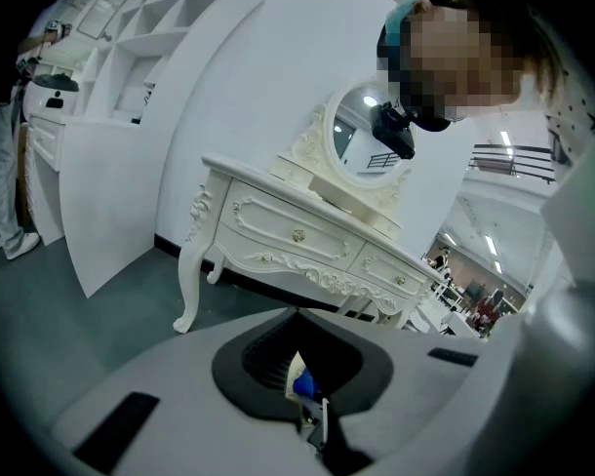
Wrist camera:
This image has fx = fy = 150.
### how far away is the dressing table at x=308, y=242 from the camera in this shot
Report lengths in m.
0.383m.

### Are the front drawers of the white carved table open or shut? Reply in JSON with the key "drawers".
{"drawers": "shut"}

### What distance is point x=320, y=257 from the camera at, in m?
0.415m.

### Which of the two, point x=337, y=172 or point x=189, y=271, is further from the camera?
Point x=337, y=172.

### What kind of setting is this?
An indoor room with white furniture

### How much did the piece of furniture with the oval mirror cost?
The photo can't show what it cost, so I can't tell.

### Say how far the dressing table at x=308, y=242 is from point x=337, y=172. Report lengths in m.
0.474m.

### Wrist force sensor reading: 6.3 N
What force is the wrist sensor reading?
6.3 N

